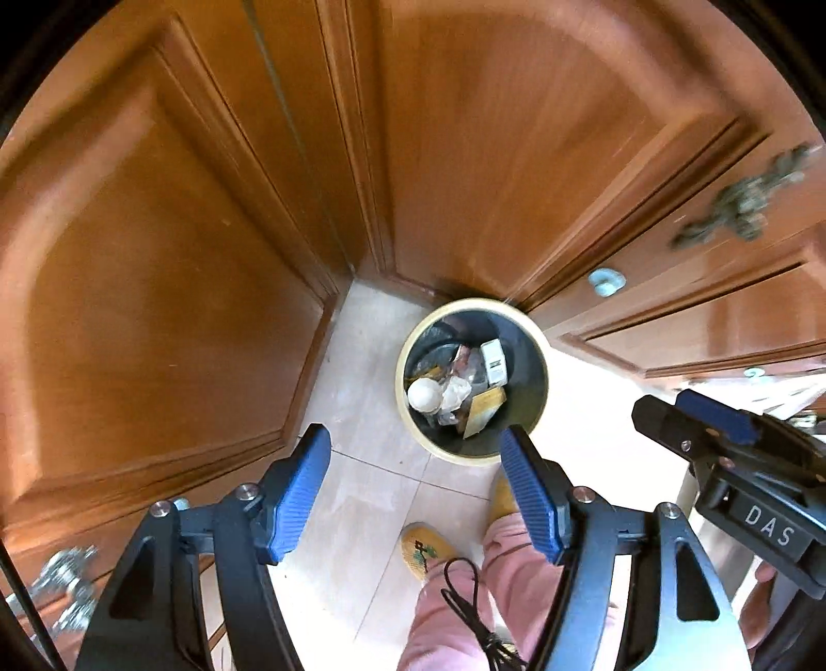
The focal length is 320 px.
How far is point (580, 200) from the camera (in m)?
0.21
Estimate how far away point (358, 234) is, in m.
0.42
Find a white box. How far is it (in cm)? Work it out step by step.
Location: (494, 361)
Edge pixels: (490, 341), (499, 385)
Span in the image = √((499 − 490)² + (385 − 341)²) = 45 px
Real span ≈ 8.1 cm
Depth = focal length × real span ÷ span in the image = 320 × 8.1 ÷ 45 = 57.6 cm
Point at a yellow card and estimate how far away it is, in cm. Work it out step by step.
Location: (486, 408)
Edge pixels: (463, 432), (498, 386)
Span in the image = √((498 − 463)² + (432 − 386)²) = 58 px
Real span ≈ 10.2 cm
Depth = focal length × real span ÷ span in the image = 320 × 10.2 ÷ 58 = 56.3 cm
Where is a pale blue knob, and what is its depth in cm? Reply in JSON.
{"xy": [607, 282], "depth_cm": 29.2}
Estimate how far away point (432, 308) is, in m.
0.65
